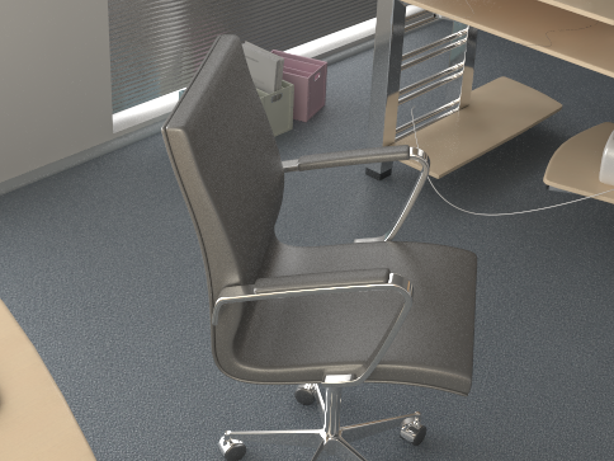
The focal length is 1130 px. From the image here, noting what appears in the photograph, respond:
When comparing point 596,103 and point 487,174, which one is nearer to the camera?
point 487,174

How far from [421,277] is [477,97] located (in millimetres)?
1960

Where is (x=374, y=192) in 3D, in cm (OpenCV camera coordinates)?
(24, -14, 405)

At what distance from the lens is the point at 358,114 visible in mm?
4580

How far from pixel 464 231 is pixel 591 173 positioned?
483mm

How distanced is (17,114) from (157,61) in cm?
67

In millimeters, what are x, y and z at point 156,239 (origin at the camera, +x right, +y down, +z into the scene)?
(-487, 25, 3747)

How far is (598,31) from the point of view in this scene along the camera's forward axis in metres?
3.52

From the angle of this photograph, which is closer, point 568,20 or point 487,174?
point 568,20

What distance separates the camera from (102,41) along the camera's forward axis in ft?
13.2

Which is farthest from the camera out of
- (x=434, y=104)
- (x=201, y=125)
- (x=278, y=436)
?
(x=434, y=104)

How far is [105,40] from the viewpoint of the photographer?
4.03 m

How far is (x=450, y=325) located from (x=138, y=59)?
2.20 m

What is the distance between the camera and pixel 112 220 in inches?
151

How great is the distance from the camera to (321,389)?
314 centimetres

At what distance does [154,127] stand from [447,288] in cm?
204

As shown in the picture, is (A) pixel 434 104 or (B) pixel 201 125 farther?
(A) pixel 434 104

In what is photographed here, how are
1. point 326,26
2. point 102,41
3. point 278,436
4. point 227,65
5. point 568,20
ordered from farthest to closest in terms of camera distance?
point 326,26 → point 102,41 → point 568,20 → point 278,436 → point 227,65

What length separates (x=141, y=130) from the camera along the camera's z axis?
4.33 m

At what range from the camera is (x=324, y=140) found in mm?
4380

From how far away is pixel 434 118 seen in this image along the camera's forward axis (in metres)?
4.31

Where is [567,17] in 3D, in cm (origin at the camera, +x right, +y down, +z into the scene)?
(86, -70, 362)

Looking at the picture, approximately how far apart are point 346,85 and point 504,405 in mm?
2066
